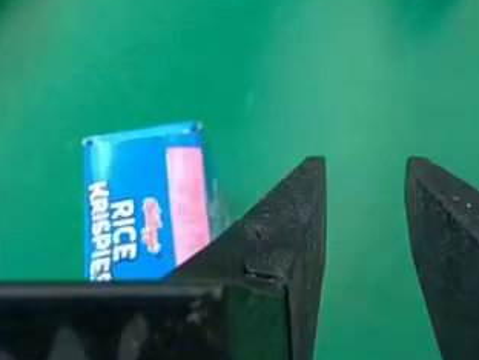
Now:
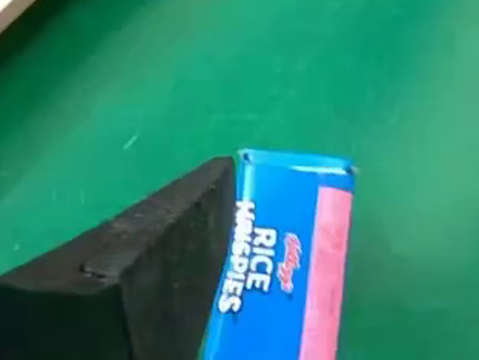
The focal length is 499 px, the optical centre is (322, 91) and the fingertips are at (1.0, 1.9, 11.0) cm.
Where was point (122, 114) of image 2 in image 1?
out of view
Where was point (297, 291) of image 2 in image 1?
[164, 249]
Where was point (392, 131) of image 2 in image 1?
[251, 115]
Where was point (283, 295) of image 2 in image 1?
[151, 256]
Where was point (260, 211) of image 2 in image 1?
[113, 187]
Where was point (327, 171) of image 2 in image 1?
[172, 132]
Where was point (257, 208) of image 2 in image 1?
[109, 185]
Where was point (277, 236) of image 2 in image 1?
[134, 204]
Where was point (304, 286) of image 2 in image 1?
[171, 242]
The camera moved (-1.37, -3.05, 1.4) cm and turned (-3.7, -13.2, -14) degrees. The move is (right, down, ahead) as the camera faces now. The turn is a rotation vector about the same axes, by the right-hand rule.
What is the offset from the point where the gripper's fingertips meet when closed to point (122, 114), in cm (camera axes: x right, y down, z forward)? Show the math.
Same point in image 1: out of view, so can't triangulate
Estimated depth ≈ 29.8 cm
Right of the camera = (x - centre x) × depth / focal length = (122 - 322) × 29.8 / 499 = -11.9 cm
Down from the camera = (y - centre y) × depth / focal length = (114 - 91) × 29.8 / 499 = 1.4 cm
Offset = (right, down, depth) - fingertips = (-11.9, 1.4, 29.8) - (1.0, 1.9, 11.0) = (-12.9, -0.5, 18.8) cm
Between the fingers? no
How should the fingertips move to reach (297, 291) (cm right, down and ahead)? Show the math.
Same point in image 1: (164, 249)
Lens distortion: small
With the camera's turn undone = (164, 249) rotated by (3.7, 13.2, 14) degrees = (257, 181)
Disparity in y = 181 - 291 = -110 px
Pixels from centre = 181 - 91 = 90 px
Depth = (focal length × move down - pixels from centre × move ahead) / disparity = (499 × (-3.05) - 90 × 1.4) / (-110) = (-1521.95 - 126) / (-110) = -1647.95 / (-110) = 15.0 cm
Right of the camera = (x - centre x) × depth / focal length = (297 - 322) × 15.0 / 499 = -0.8 cm
Down from the camera = (y - centre y) × depth / focal length = (291 - 91) × 15.0 / 499 = 6.0 cm
Offset = (right, down, depth) - fingertips = (-0.8, 6.0, 15.0) - (1.0, 1.9, 11.0) = (-1.8, 4.1, 4.0) cm
Between the fingers? no
